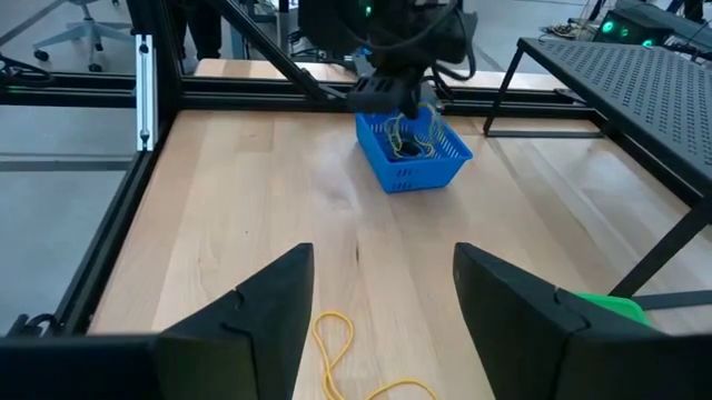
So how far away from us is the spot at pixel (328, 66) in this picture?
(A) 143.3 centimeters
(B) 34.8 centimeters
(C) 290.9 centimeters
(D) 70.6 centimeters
(D) 70.6 centimeters
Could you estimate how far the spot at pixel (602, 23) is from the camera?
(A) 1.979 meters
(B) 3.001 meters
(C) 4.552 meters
(B) 3.001 meters
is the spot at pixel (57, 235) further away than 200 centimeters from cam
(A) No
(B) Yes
(A) No
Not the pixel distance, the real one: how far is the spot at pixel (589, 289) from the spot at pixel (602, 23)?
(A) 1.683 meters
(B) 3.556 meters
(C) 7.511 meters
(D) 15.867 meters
(B) 3.556 meters
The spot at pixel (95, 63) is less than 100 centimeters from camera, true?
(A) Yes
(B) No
(B) No
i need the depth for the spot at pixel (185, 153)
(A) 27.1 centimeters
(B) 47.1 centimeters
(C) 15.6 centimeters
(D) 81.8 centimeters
(B) 47.1 centimeters
